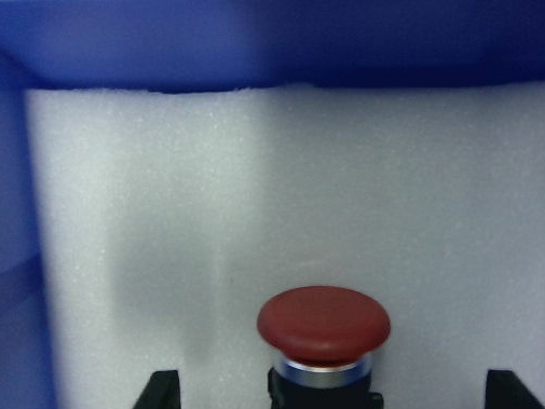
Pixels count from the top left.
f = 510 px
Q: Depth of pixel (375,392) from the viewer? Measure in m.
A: 0.177
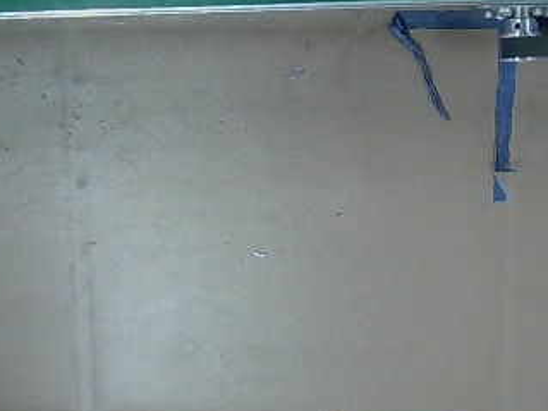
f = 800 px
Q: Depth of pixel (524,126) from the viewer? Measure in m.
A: 0.434
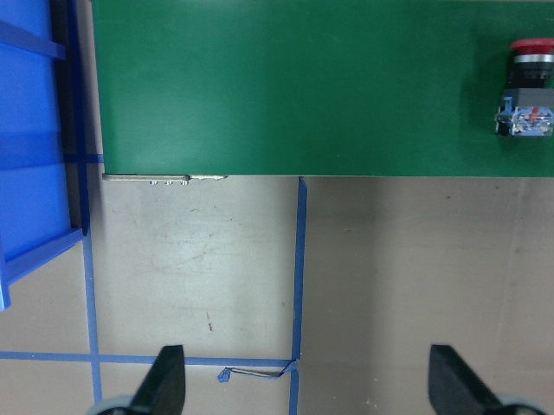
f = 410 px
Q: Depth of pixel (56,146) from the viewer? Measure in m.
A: 0.427
